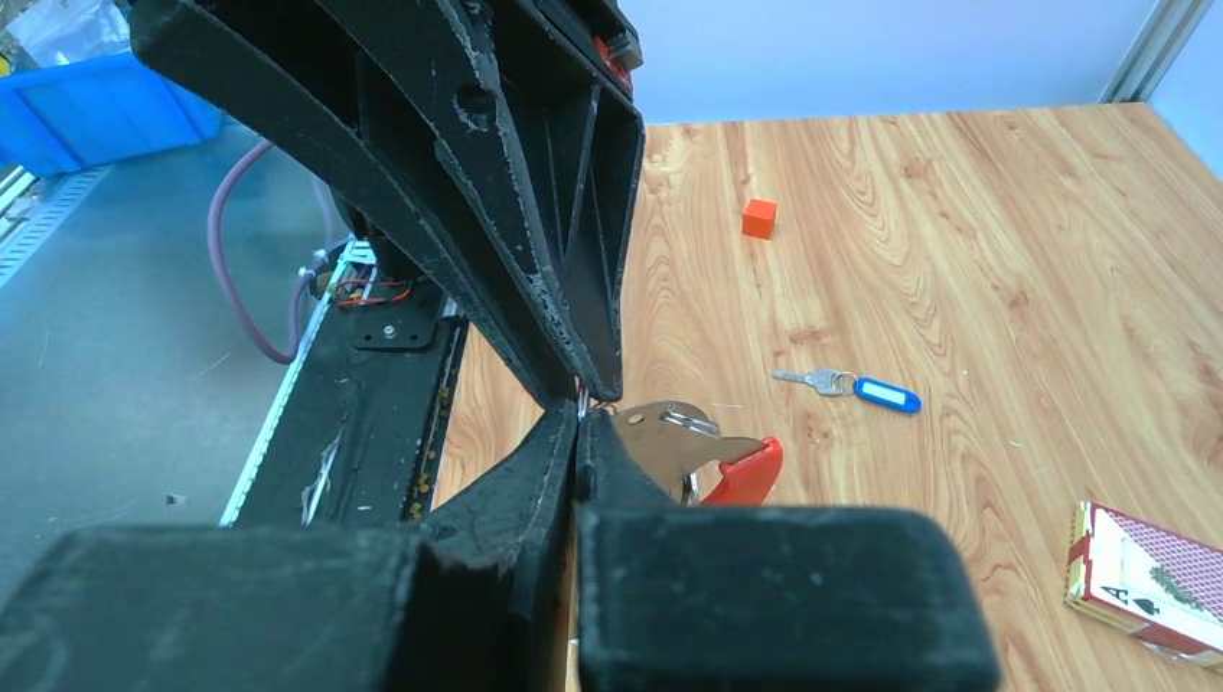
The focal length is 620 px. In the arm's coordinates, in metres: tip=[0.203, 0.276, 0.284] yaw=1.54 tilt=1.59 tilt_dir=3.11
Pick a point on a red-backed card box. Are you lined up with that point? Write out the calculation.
Red-backed card box: pixel (1144, 583)
Where the gripper would land, going straight down: (610, 682)
Offset right in the image ≈ 0.305 m
Offset up in the image ≈ 0.040 m
Image right, in the arm's axes = (cos(yaw), sin(yaw)) = (cos(1.54), sin(1.54)) = (0.031, 1.000)
Image up, in the arm's axes = (-sin(yaw), cos(yaw)) = (-1.000, 0.031)
Move = offset right × image right + offset up × image up = 0.305 × (0.031, 1.000) + 0.040 × (-1.000, 0.031) = (-0.031, 0.306) m
Target = tip + move = (0.203, 0.276) + (-0.031, 0.306) = (0.172, 0.582) m
Length of the move = √((-0.031)² + 0.306²) = 0.308 m
Lined up (within 0.02 m)? 0.308 ≥ 0.02, so no
